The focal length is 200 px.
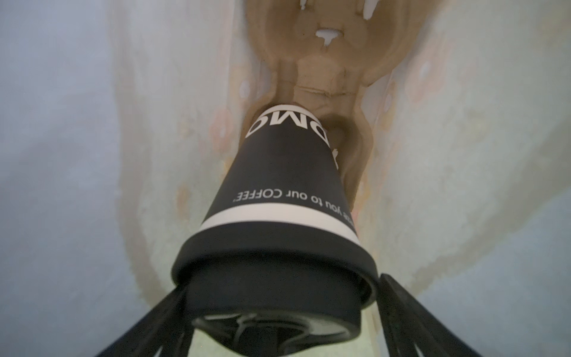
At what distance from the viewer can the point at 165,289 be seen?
0.251 m

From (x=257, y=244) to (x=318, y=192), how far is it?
36 mm

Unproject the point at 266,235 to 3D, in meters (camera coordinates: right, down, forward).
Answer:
(-0.008, 0.021, 0.071)

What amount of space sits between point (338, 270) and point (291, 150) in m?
0.060

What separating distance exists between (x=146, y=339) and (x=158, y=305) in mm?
12

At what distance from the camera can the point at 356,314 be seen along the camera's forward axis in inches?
2.91

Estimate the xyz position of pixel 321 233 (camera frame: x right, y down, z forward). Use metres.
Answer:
(0.012, 0.021, 0.074)

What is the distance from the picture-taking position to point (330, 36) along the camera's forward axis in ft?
0.570

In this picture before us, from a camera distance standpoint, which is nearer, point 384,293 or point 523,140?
point 384,293

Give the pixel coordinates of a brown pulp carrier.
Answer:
[318,77]

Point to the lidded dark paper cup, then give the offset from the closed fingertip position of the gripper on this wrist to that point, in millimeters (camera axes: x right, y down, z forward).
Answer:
(278, 172), offset (-4, -50, 1)

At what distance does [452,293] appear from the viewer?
278mm

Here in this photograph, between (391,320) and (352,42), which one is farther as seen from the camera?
(352,42)

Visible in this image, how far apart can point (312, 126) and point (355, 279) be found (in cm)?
9.6

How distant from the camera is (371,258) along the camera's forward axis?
3.25 inches

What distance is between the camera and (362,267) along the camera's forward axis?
7.5cm

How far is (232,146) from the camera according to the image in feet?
0.693

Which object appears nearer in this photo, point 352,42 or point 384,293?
point 384,293

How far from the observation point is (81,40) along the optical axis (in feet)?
0.569
